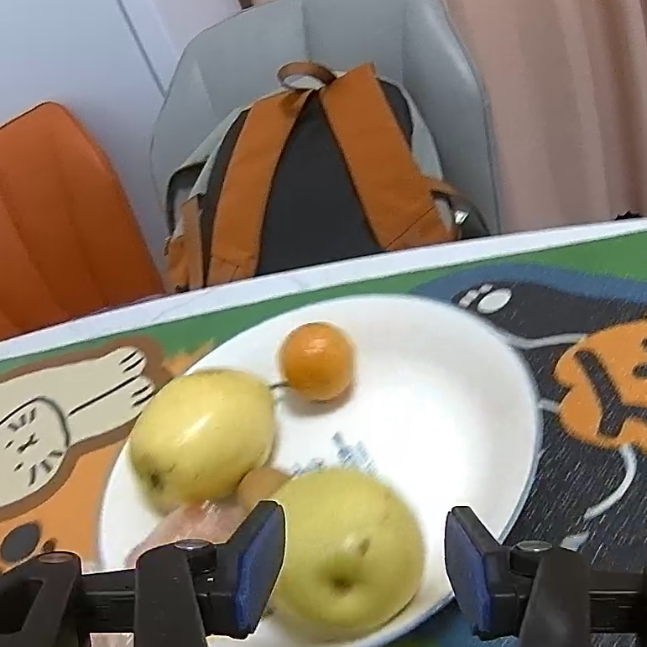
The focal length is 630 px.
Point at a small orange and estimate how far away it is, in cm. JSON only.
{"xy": [313, 356], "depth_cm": 30.7}
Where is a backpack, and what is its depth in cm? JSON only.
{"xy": [313, 174], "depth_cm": 66.5}
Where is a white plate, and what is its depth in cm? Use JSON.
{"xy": [439, 409], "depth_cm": 29.8}
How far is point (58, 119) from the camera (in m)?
0.945
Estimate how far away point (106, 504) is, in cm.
28.2
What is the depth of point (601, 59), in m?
1.262
